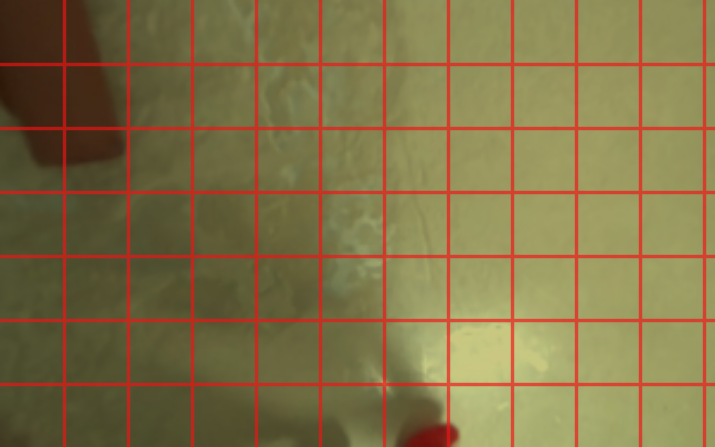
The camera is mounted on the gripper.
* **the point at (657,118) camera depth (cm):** 8.9
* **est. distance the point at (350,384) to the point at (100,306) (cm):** 4.6
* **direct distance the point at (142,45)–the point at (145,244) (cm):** 2.8
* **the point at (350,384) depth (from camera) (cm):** 8.4
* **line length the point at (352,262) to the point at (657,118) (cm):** 7.7
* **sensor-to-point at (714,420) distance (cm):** 11.9
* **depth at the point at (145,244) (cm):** 7.2
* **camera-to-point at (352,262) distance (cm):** 8.0
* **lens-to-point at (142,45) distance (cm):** 6.7
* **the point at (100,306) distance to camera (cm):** 7.2
